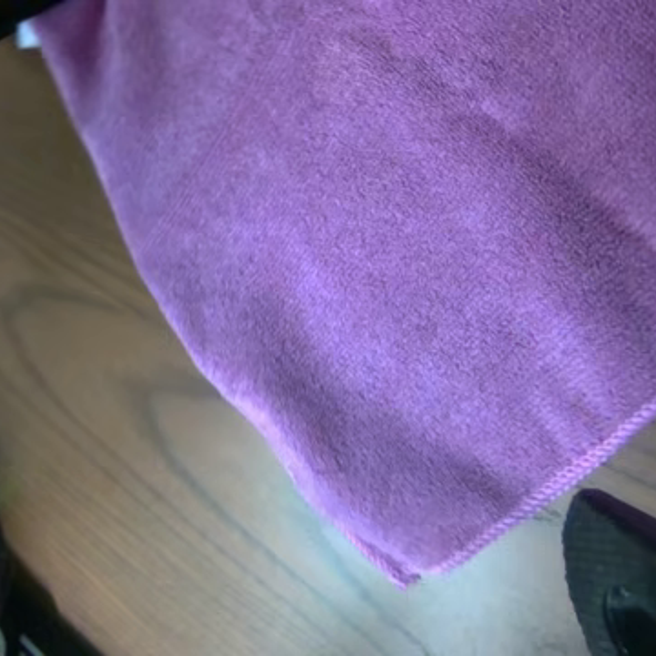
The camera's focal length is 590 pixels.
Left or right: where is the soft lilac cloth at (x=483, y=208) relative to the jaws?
Right.

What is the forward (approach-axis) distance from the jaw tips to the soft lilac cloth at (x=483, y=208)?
3.9 inches.

